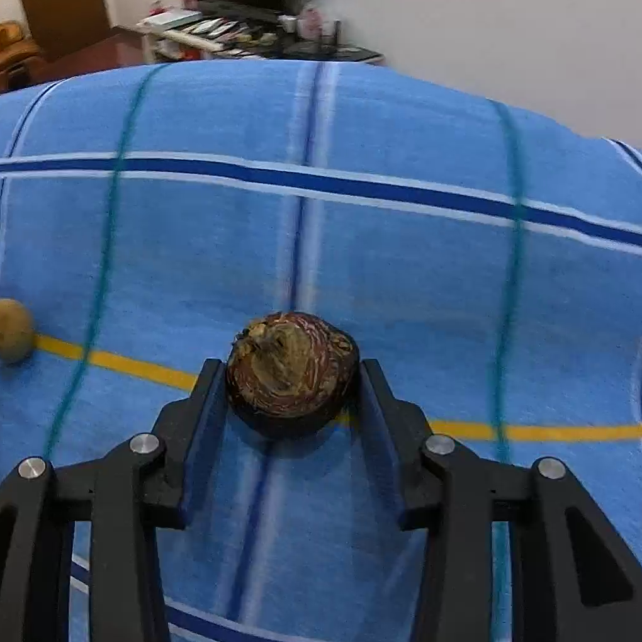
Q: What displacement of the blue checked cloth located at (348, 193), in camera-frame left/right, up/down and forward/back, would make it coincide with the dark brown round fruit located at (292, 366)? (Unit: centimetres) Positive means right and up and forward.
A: (-2.0, -5.3, -2.8)
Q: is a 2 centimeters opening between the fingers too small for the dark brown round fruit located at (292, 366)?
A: yes
